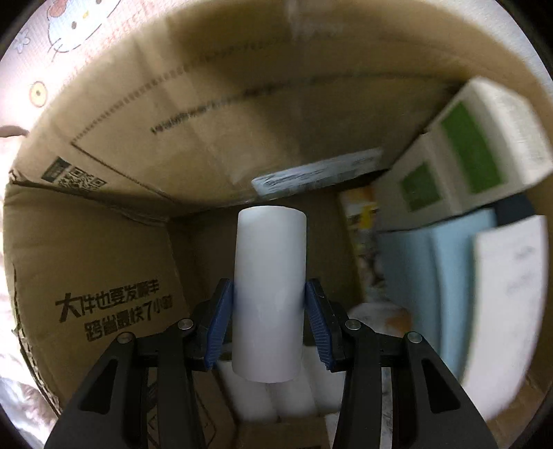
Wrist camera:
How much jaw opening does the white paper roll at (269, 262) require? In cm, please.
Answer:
4
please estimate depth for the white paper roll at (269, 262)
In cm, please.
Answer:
11
